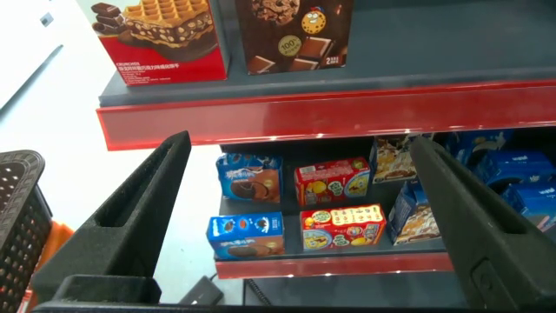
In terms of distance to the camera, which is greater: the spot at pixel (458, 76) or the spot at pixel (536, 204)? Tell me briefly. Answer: The spot at pixel (536, 204) lies farther out.
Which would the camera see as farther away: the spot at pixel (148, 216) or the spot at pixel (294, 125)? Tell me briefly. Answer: It's the spot at pixel (294, 125).
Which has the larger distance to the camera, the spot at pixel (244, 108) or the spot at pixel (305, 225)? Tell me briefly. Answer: Looks like the spot at pixel (305, 225).
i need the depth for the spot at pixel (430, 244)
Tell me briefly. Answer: Estimated at 20.5 in.
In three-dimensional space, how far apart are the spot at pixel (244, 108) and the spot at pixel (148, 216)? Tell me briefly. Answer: ~6.4 in
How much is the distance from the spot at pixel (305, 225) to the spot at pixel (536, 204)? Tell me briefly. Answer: Approximately 14.7 in.
